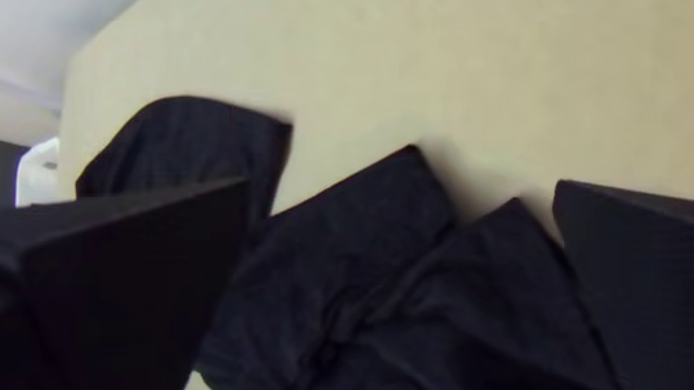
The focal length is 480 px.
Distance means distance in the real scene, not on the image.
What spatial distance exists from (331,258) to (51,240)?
0.241 meters

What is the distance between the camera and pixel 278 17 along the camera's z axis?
35.5 cm

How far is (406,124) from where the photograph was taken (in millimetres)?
277

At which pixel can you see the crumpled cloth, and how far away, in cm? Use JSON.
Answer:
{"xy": [410, 323], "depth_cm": 24.7}

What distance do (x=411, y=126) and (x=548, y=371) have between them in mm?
158

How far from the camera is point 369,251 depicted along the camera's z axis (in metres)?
0.270

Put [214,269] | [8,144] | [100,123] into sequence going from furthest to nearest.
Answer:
[8,144], [100,123], [214,269]

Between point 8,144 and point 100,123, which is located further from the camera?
point 8,144

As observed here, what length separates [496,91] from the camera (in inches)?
9.48

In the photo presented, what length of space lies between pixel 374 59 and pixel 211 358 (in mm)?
276

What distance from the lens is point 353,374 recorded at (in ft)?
0.935

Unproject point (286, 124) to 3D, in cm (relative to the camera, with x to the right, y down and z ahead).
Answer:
(-4.4, -5.0, 33.9)

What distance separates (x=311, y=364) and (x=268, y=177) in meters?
0.135

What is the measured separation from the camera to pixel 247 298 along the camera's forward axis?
346 mm

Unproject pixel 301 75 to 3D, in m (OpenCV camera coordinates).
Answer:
(-0.034, -0.086, 0.335)

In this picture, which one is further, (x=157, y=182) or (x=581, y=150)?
(x=157, y=182)

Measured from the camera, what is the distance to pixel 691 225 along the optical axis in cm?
5.4

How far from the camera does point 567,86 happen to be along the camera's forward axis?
8.47 inches
